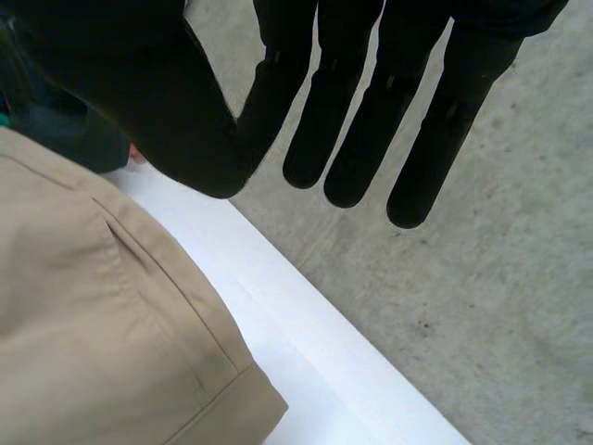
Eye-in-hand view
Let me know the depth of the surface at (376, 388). Depth: 446 millimeters.
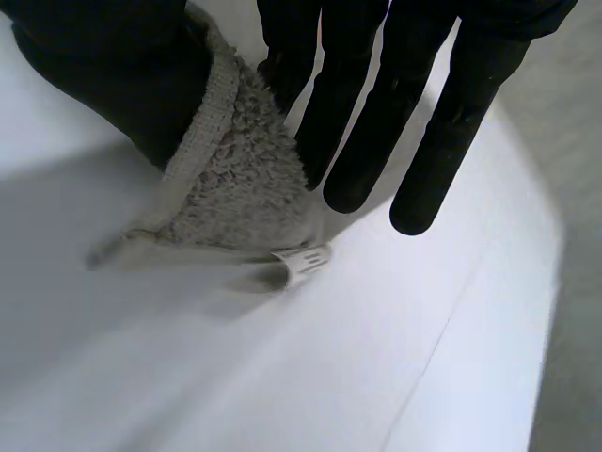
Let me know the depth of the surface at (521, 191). Depth: 569 millimeters.
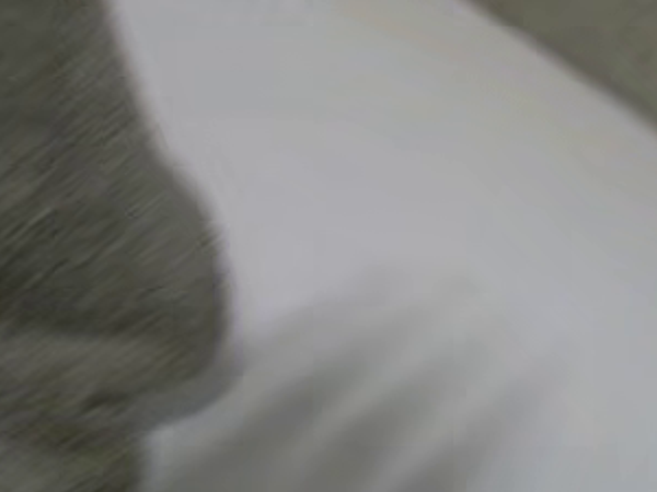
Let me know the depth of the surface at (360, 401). Depth: 302 millimeters.
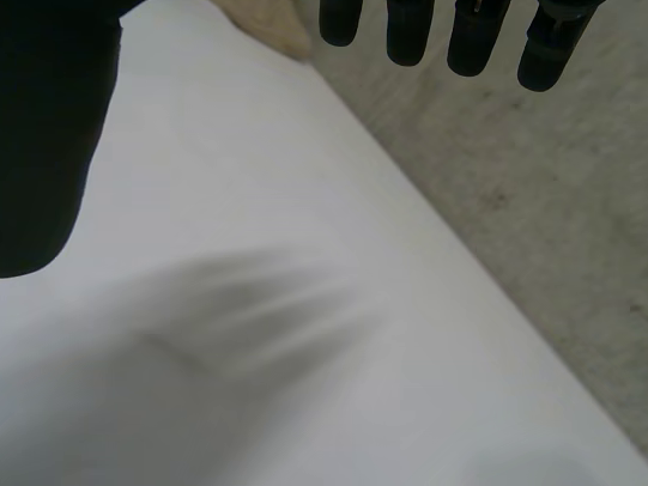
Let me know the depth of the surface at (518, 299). Depth: 620 millimeters.
